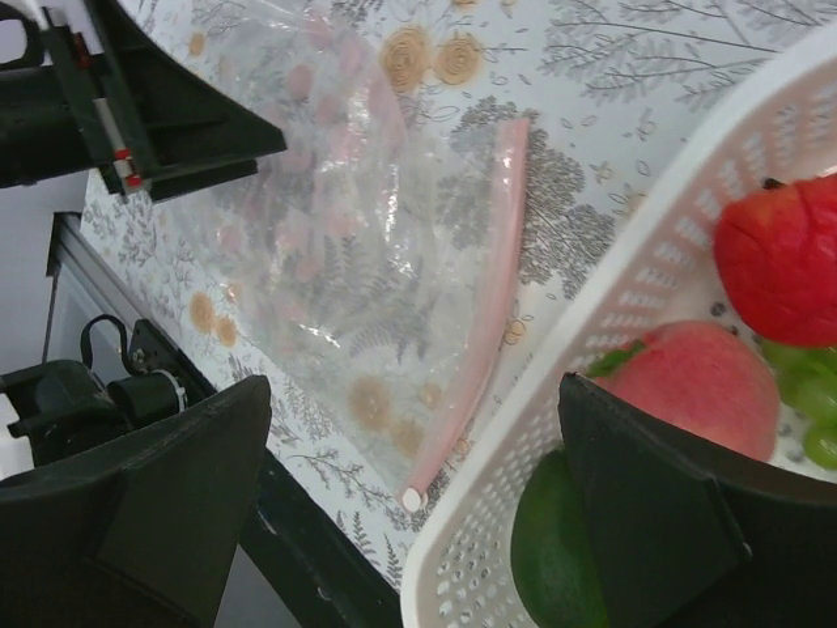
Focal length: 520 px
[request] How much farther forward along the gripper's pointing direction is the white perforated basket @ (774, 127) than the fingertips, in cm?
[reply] 8.0 cm
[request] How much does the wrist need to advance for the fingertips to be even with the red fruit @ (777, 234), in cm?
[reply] 5.5 cm
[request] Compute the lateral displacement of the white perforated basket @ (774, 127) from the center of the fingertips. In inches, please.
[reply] 4.8 in right
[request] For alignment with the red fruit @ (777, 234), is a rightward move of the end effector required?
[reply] yes
